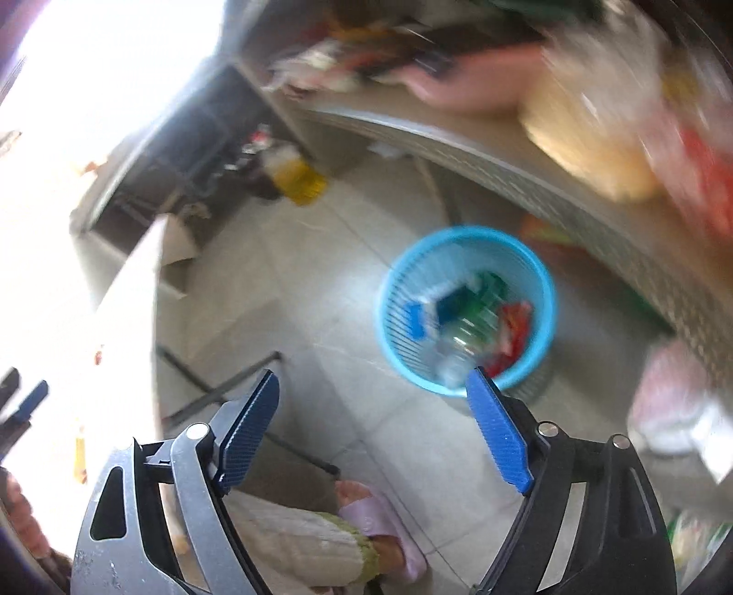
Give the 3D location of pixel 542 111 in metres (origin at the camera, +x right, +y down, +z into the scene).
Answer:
(0.170, -0.194, 0.200)

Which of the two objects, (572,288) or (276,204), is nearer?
(572,288)

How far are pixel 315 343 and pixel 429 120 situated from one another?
22.98 inches

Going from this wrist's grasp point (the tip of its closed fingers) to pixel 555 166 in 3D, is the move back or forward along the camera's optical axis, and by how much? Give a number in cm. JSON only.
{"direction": "forward", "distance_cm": 7.8}

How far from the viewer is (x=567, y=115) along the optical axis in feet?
0.548

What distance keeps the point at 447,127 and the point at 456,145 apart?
48 mm

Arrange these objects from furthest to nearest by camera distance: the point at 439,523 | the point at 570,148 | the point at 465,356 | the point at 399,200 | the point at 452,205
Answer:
the point at 399,200 → the point at 452,205 → the point at 439,523 → the point at 465,356 → the point at 570,148

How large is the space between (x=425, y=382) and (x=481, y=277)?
215mm

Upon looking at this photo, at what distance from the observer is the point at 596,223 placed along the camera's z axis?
0.176 meters

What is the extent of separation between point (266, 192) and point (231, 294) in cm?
48.0

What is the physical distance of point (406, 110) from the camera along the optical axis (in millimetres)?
375

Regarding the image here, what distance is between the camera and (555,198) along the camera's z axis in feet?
0.678

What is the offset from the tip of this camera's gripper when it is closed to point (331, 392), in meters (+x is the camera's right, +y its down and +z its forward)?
(-0.104, 0.177, 0.506)

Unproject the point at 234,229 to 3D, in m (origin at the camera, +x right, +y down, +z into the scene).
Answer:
(-0.729, -0.377, 1.297)

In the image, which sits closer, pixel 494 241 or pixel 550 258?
pixel 494 241

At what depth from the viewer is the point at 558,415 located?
39.8 cm

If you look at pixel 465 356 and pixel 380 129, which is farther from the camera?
pixel 380 129

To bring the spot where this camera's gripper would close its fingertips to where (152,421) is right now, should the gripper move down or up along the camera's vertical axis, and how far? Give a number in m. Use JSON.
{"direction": "down", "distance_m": 0.052}

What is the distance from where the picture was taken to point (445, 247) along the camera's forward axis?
0.440 metres

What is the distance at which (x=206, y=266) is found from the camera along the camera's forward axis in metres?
1.277

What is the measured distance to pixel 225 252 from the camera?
122.3 cm

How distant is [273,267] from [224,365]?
39.6cm

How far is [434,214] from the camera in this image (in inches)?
28.90

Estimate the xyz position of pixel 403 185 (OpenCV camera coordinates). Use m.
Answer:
(0.089, -0.372, 0.846)

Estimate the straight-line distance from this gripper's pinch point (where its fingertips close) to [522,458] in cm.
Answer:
7.9

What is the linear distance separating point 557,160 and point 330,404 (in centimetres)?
63.0

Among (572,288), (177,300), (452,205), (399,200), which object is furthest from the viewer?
(177,300)
